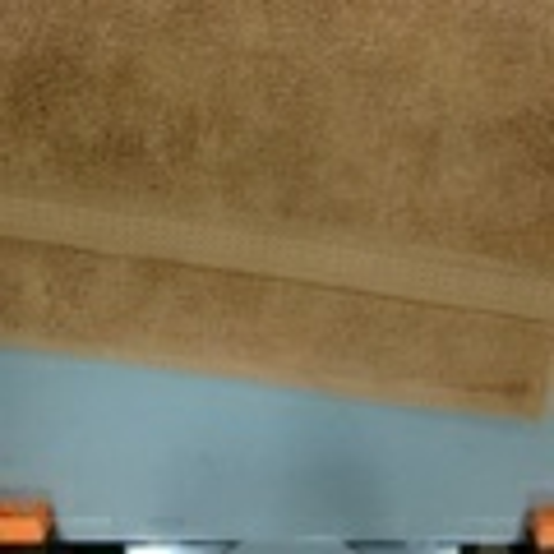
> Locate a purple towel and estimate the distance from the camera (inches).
not in the image
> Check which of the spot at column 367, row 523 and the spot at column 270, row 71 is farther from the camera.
the spot at column 367, row 523
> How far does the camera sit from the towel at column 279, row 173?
12.1 inches
